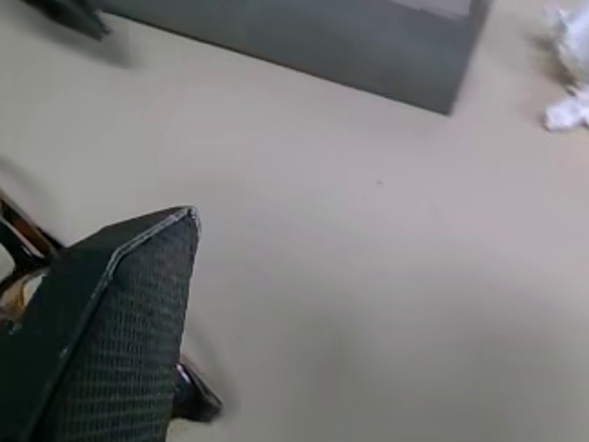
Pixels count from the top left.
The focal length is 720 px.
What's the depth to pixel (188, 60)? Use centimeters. It's 27.3 cm away.
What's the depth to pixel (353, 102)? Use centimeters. It's 26.2 cm away.
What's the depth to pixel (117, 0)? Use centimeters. It's 28.3 cm away.
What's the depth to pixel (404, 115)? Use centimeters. It's 25.9 cm away.
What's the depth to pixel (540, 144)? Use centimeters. It's 25.2 cm away.
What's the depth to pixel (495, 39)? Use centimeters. It's 29.3 cm away.
